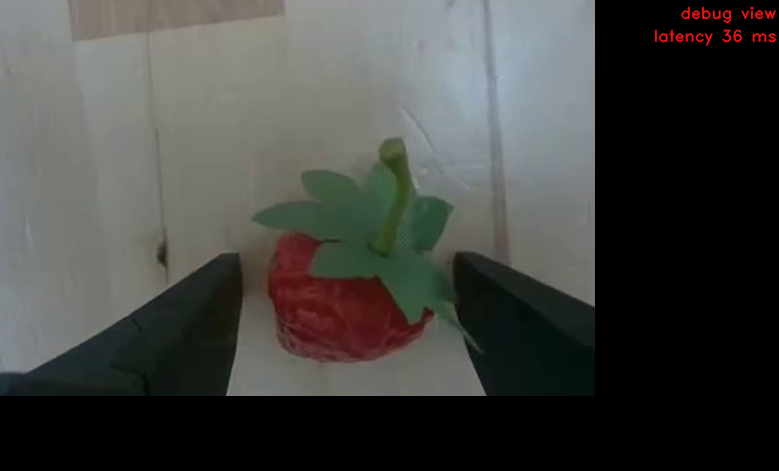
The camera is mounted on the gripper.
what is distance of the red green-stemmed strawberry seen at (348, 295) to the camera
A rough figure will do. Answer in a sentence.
Its depth is about 9 centimeters.
